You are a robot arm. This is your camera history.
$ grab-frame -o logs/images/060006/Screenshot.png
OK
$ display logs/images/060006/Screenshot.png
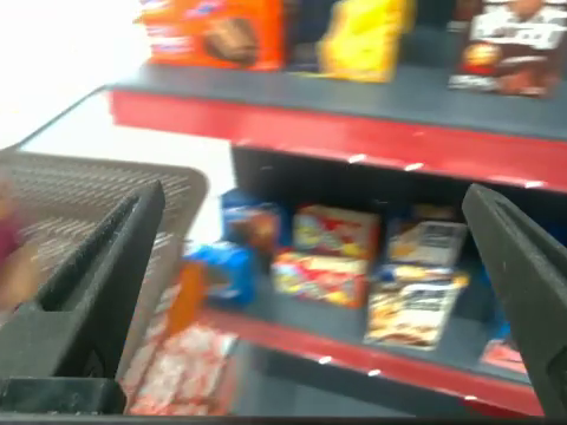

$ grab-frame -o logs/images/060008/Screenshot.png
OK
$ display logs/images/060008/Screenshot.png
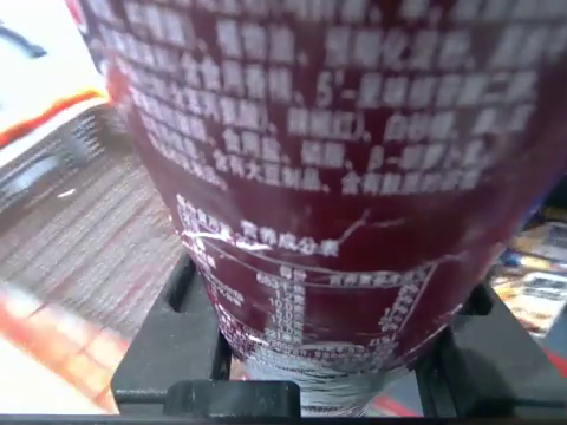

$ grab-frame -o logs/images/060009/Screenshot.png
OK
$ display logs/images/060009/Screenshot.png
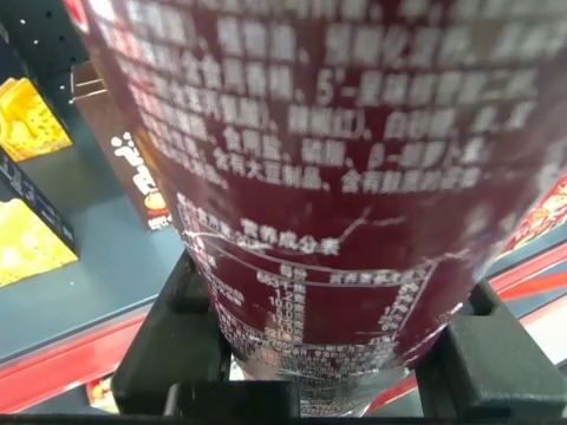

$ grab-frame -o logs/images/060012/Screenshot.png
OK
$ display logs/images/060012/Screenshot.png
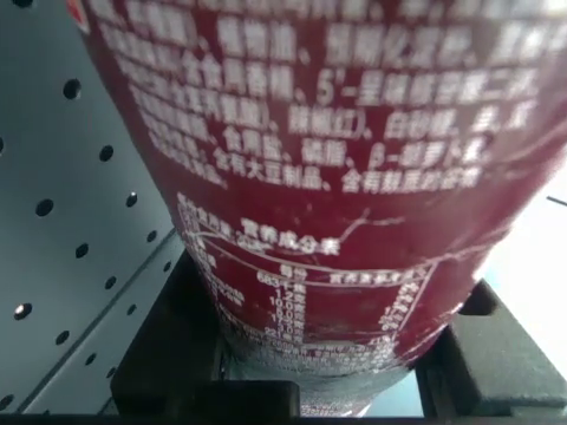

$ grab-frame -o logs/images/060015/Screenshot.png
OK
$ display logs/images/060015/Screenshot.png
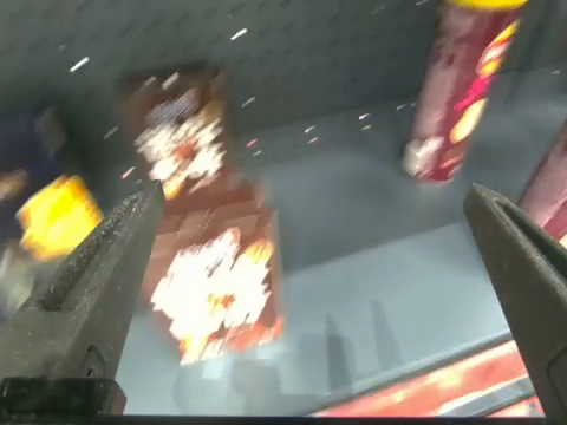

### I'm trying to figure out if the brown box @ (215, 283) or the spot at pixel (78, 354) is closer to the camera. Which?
the spot at pixel (78, 354)

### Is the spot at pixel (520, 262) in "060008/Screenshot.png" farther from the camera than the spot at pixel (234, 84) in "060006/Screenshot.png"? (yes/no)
yes

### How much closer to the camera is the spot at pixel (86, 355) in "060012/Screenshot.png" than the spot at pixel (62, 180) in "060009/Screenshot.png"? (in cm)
23.7 centimeters

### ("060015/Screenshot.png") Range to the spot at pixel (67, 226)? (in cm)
37.9 centimeters

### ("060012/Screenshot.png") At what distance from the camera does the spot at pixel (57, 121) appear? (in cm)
11.4 centimeters

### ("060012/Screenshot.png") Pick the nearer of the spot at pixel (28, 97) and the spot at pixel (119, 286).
the spot at pixel (28, 97)

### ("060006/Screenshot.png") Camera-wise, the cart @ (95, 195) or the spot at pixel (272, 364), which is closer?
the cart @ (95, 195)

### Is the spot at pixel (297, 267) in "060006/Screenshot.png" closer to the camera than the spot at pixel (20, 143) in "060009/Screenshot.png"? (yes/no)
no

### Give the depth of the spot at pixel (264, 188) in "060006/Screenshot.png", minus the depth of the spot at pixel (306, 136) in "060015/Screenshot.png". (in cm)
26.3 centimeters

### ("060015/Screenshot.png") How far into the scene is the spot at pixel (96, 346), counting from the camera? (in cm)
7.6 centimeters

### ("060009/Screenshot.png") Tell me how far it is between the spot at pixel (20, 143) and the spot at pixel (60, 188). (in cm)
6.8 centimeters

